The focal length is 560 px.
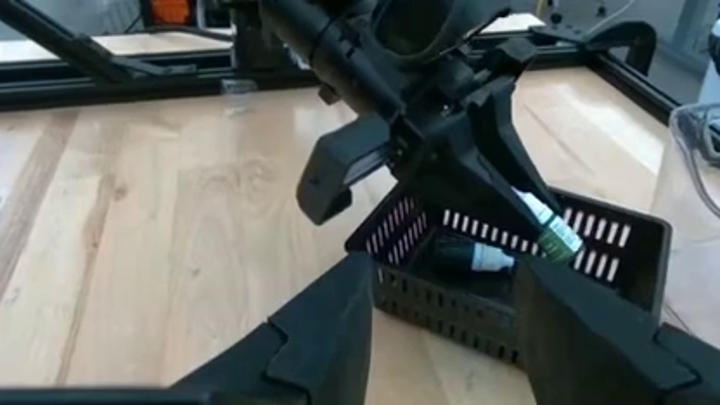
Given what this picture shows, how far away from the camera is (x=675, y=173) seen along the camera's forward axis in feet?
1.00

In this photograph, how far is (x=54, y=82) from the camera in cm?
53.0

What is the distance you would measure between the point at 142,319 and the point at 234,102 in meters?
0.27

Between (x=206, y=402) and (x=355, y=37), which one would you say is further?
(x=355, y=37)

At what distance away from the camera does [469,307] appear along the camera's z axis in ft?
0.90

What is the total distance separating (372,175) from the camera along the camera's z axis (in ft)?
1.45

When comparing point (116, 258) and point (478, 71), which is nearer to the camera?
point (478, 71)

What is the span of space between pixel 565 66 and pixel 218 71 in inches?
14.80

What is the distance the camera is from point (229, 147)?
474mm

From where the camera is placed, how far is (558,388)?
84 mm

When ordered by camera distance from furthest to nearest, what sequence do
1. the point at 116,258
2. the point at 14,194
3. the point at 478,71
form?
the point at 14,194 > the point at 116,258 > the point at 478,71

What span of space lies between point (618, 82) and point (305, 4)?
1.336 feet

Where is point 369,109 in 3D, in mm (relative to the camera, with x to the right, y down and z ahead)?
(5, -49, 292)

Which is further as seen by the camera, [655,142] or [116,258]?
[655,142]

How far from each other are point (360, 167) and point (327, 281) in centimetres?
16.5

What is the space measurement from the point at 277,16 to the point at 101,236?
19.1cm

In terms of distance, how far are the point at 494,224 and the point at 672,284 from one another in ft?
0.46

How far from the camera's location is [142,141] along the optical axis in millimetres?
480

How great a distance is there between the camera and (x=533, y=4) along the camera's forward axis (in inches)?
120.87

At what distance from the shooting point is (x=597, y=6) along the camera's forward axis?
3.10 metres

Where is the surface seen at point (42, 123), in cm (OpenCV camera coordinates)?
(-27.9, -7.0, 50.2)

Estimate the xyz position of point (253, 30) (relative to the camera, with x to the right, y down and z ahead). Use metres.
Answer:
(-0.101, -0.164, 0.531)

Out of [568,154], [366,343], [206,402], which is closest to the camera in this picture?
[206,402]
